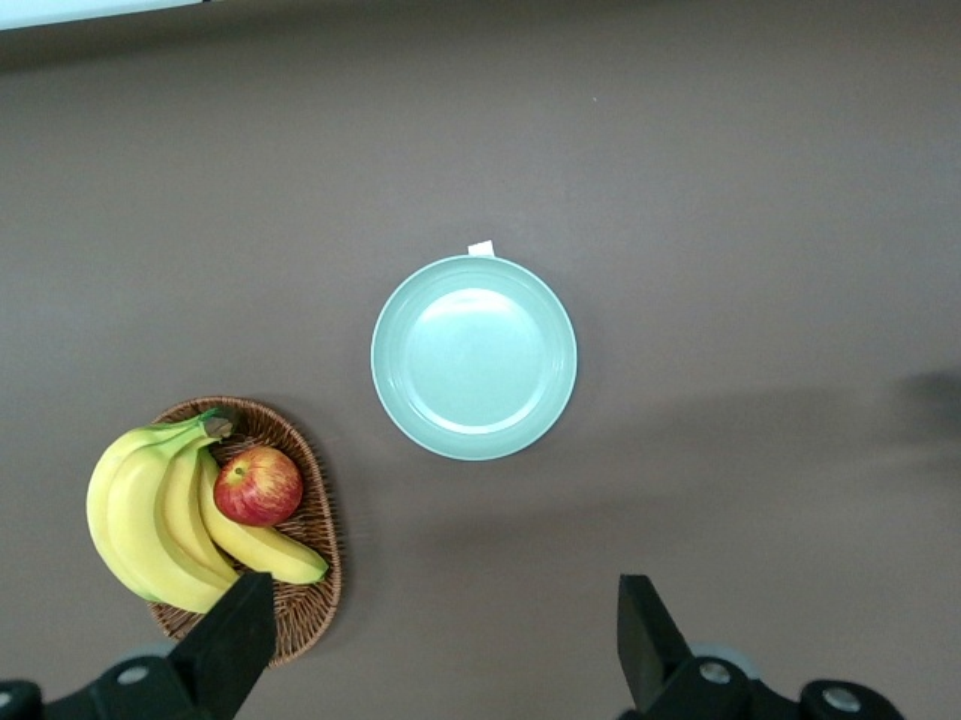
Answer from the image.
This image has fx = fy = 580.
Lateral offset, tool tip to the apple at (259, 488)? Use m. 0.197 metres left
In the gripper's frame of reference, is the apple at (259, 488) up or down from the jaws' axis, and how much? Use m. 0.081 metres down
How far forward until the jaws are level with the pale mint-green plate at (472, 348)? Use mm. 417 millimetres
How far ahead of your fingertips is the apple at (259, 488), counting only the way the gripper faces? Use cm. 35.9 centimetres
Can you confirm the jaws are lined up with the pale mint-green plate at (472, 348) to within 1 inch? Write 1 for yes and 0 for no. 0
